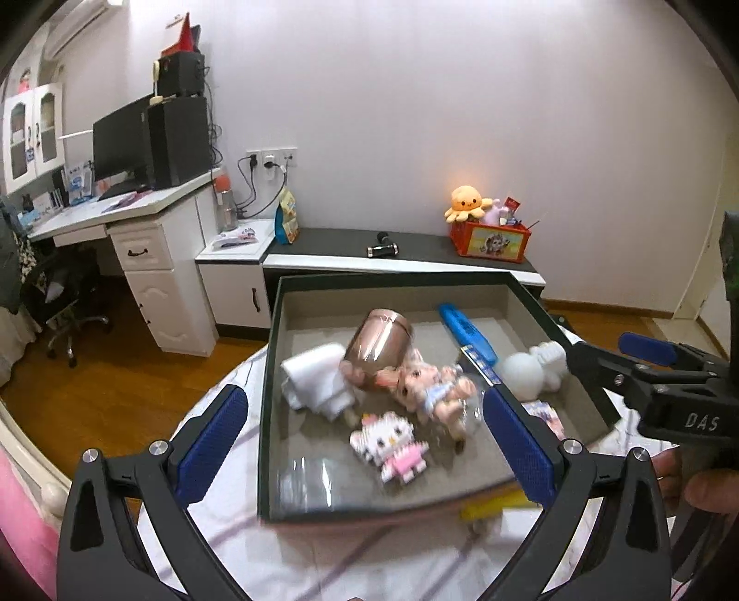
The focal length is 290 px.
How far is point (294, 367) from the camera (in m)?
0.195
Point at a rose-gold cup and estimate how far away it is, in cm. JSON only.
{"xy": [381, 343], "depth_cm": 20.6}
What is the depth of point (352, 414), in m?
0.206
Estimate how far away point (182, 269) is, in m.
0.927
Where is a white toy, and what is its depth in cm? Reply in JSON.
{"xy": [535, 372], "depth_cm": 21.8}
